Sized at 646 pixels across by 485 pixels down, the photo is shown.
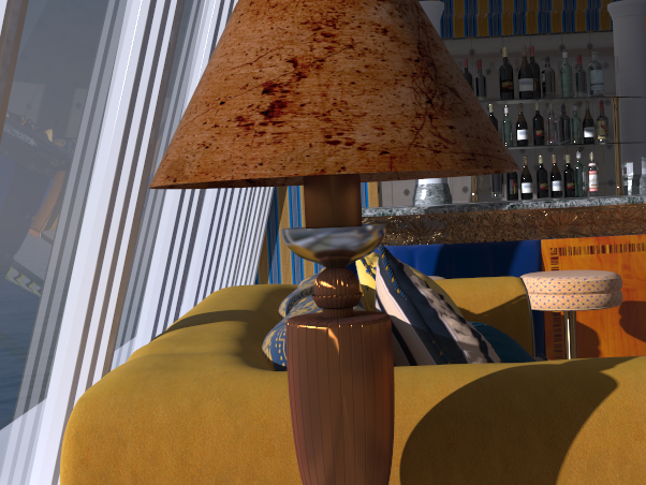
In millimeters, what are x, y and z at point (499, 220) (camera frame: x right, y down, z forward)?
(744, -93, 4025)

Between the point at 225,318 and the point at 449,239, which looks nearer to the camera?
the point at 225,318

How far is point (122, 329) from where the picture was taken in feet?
67.1

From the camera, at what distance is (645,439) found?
130cm

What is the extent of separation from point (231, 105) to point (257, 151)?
8 cm

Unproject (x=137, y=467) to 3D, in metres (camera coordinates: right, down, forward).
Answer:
(-0.25, 0.30, 1.30)

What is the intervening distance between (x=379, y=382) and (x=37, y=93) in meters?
20.1

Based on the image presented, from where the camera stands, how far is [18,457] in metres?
2.82

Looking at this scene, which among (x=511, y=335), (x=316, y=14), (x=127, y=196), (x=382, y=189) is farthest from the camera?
(x=382, y=189)

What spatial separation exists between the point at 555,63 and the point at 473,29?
5.29m

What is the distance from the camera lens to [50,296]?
19.9m

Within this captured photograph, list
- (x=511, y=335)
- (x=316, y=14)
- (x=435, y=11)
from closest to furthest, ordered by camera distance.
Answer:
(x=316, y=14)
(x=511, y=335)
(x=435, y=11)

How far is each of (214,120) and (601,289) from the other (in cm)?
275

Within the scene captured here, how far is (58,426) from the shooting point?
3.19 metres

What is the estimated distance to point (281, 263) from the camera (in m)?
10.7

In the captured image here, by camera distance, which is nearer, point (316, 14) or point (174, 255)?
point (316, 14)

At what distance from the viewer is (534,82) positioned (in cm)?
530

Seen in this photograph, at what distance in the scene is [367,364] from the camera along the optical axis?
1112 mm

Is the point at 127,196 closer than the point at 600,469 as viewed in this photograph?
No

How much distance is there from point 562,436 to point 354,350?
0.37m

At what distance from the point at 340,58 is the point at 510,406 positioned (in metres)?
0.59

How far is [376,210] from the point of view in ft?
13.4

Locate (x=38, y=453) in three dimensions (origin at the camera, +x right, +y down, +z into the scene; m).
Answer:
(-0.78, 0.58, 2.61)
